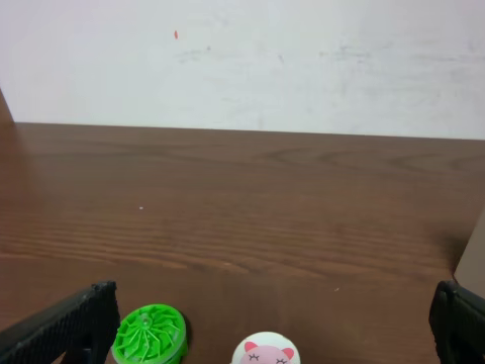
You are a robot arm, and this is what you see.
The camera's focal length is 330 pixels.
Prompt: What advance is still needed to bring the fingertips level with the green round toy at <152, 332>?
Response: roughly 0.092 meters

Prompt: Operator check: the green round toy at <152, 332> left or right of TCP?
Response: left

